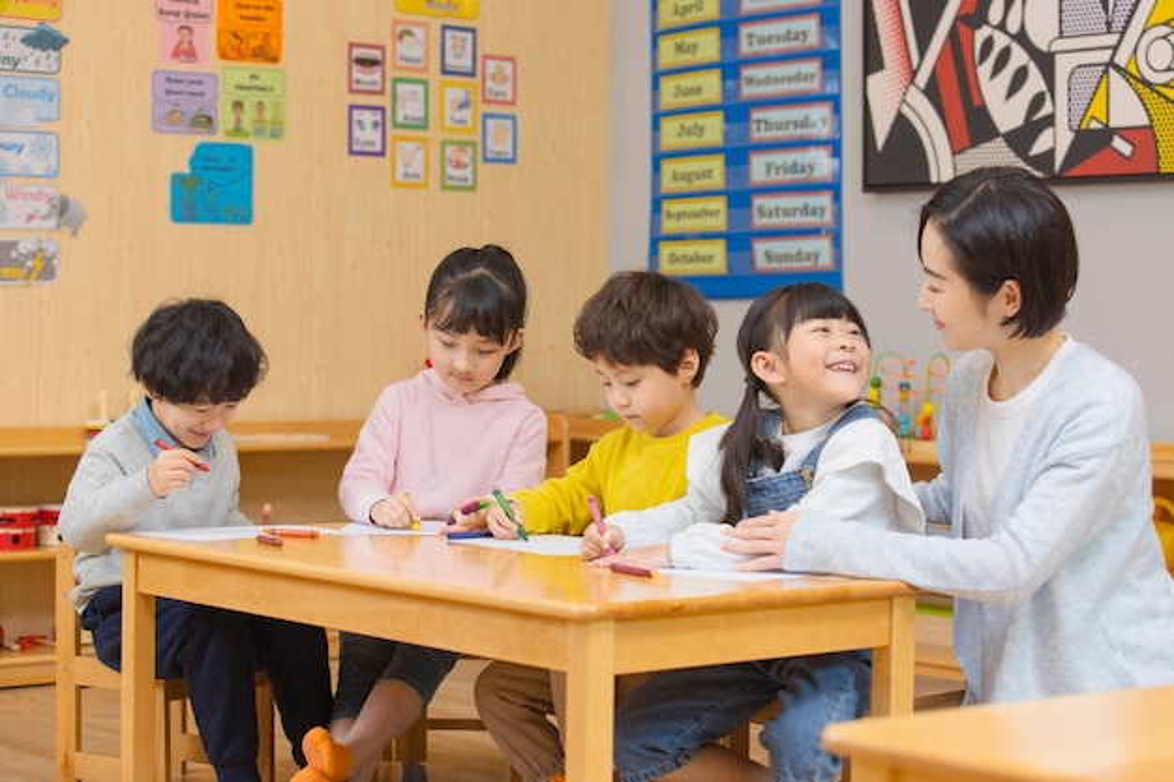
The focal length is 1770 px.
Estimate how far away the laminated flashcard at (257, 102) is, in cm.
502.7
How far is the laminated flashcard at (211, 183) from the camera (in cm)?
496.1
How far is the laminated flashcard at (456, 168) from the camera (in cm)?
542.2
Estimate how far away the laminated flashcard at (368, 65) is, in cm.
525.0
